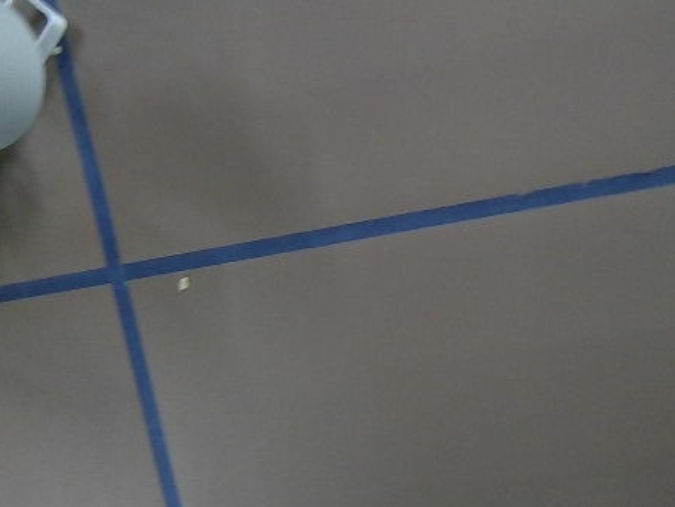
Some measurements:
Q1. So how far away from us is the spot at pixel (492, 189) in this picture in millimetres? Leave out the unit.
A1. 384

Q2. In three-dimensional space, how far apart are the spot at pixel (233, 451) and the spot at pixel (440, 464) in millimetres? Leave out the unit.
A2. 121

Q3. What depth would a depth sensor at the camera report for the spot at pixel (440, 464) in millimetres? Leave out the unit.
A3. 400

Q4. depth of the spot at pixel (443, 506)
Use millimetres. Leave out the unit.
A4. 401

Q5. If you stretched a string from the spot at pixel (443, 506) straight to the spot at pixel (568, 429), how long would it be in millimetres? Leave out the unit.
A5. 84

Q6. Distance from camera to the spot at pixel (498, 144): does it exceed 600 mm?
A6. no

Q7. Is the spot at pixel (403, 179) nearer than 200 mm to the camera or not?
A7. no

